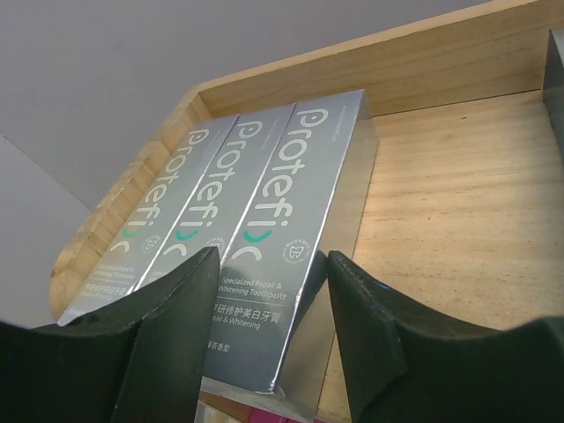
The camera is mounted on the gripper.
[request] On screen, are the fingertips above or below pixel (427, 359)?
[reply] In the picture, the fingertips are above pixel (427, 359).
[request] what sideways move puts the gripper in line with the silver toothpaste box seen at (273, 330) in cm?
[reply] Best guess: 0.1 centimeters right.
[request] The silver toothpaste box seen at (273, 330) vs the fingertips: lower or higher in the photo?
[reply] The silver toothpaste box seen at (273, 330) is lower in the photo.
